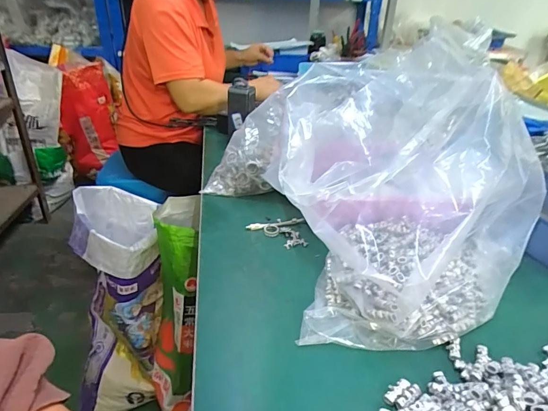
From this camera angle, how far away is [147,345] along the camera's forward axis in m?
0.871

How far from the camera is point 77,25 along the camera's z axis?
2025 mm

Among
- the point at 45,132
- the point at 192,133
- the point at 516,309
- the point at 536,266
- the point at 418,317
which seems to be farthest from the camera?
the point at 45,132

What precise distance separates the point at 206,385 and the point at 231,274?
15.4 centimetres

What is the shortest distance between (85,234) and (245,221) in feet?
1.270

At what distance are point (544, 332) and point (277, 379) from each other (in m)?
0.321

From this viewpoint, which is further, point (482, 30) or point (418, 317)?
point (482, 30)

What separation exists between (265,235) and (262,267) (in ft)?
0.243

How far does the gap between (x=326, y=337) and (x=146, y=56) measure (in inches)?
29.11

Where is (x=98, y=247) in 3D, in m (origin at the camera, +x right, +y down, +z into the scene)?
(-0.346, 0.084, 0.748)

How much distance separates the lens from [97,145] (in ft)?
6.056

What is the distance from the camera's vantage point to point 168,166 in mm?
1114

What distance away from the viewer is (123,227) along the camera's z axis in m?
0.999

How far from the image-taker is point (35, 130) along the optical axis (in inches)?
59.44

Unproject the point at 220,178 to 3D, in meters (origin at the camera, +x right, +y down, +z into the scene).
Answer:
(-0.094, -0.047, 0.665)

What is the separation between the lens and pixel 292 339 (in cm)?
40.2

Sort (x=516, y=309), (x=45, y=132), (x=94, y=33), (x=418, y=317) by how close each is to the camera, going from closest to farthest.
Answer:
(x=418, y=317), (x=516, y=309), (x=45, y=132), (x=94, y=33)

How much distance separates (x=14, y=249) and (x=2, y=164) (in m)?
0.343

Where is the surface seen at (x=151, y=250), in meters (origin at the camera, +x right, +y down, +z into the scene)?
(-0.268, 0.098, 0.825)

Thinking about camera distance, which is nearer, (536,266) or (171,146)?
(536,266)

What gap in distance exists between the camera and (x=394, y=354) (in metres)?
0.394

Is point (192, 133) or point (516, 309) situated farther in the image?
point (192, 133)

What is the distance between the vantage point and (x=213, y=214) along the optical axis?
60.5cm
